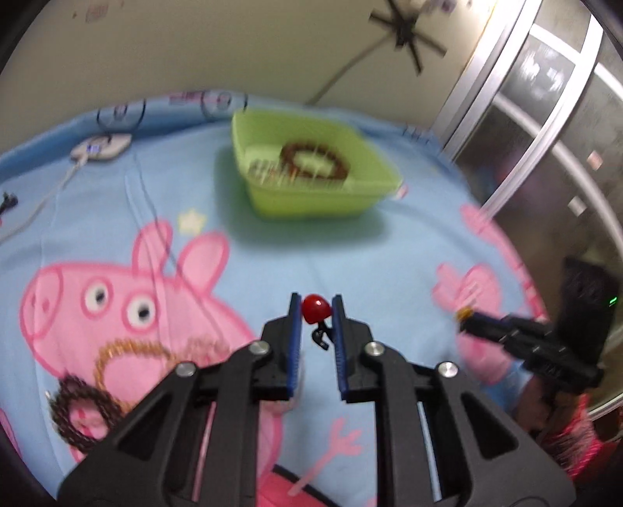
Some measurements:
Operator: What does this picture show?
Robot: A gripper holds a small shiny red object over a light blue sheet printed with pink cartoon pigs, where a green container and some bracelet-like loops rest, while another device is held at the right.
Operator: what is distance of the blue pig-print sheet at pixel (351, 257) to the camera
In mm, please. Format: JSON
Robot: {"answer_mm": 227}
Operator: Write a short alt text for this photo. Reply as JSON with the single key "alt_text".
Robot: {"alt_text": "Two dark gripper jaws hold a small red bead-like object above a blue cartoon pig sheet, with a green container and bracelet-like loops lying on it."}
Operator: Depth to the green tray at pixel (374, 195), please. In mm, please. Format: JSON
Robot: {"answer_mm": 227}
Operator: How far from the camera would you say the spot at pixel (160, 98) is in mm? Format: JSON
Robot: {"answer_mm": 235}
Operator: Along the viewing direction, how far away is the red bead charm at pixel (315, 307) in mm? Format: JSON
Robot: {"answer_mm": 123}
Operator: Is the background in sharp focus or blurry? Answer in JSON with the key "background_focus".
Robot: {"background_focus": "blurry"}
